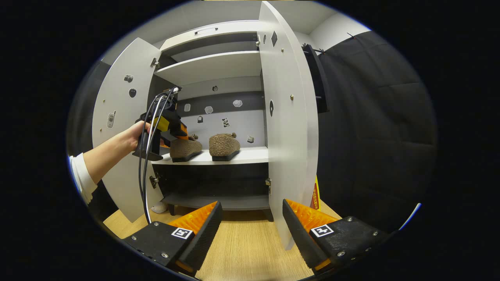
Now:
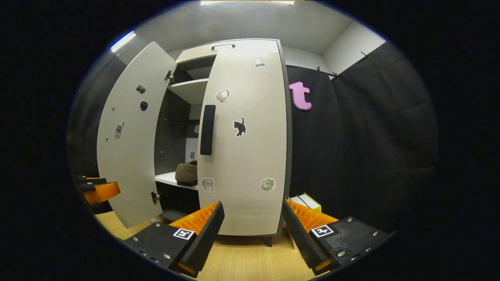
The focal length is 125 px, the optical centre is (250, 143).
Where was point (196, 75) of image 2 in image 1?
[180, 58]
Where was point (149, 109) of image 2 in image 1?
[138, 95]
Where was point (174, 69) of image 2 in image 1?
[158, 56]
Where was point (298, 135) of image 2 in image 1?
hidden
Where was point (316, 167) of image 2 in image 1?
hidden
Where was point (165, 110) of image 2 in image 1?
[153, 94]
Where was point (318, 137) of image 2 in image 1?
hidden
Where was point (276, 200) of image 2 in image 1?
hidden
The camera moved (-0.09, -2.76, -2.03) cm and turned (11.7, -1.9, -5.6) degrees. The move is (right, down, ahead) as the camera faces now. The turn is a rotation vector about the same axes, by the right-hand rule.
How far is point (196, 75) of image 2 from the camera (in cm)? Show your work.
Match in image 1: (180, 58)
Lens distortion: too large to triangulate
Depth: about 63.1 cm
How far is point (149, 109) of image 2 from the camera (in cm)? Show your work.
Match in image 1: (138, 95)
Lens distortion: too large to triangulate
Depth: about 35.9 cm
